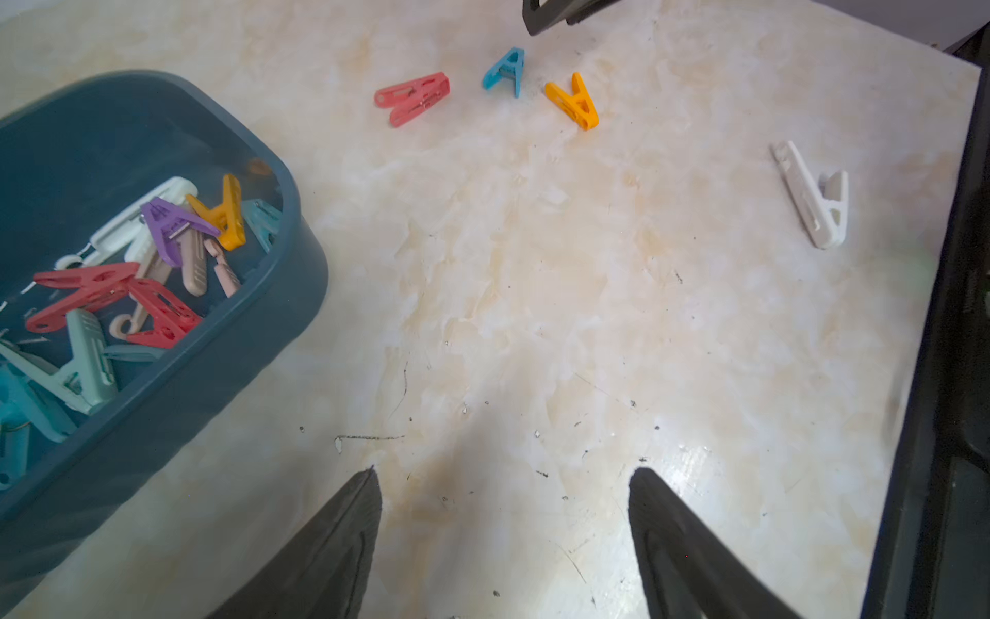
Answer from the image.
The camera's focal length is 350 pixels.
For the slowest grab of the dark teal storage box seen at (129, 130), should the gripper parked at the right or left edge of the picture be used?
right
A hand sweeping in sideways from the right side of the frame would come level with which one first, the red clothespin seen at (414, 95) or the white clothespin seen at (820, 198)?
the white clothespin
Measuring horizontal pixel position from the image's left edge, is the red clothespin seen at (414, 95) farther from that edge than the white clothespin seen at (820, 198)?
no
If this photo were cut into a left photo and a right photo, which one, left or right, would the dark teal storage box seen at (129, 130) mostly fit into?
left
